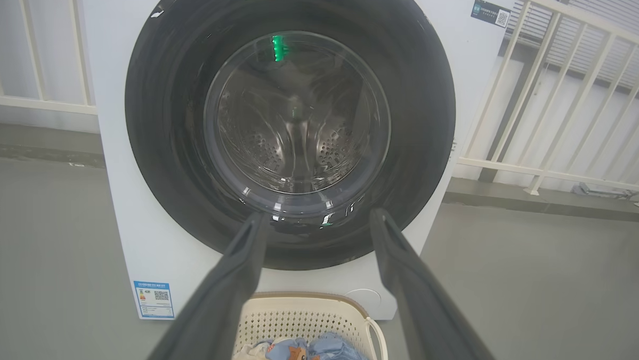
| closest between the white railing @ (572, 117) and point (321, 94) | point (321, 94) |
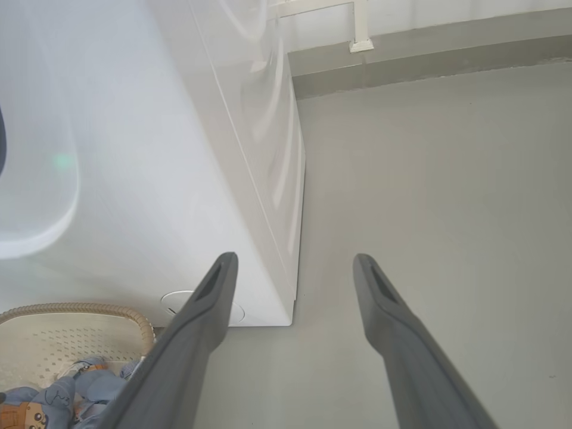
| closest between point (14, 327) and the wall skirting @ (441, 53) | point (14, 327) |
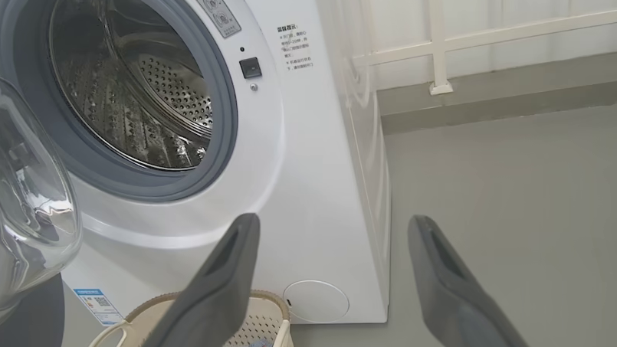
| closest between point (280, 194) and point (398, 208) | point (280, 194) |
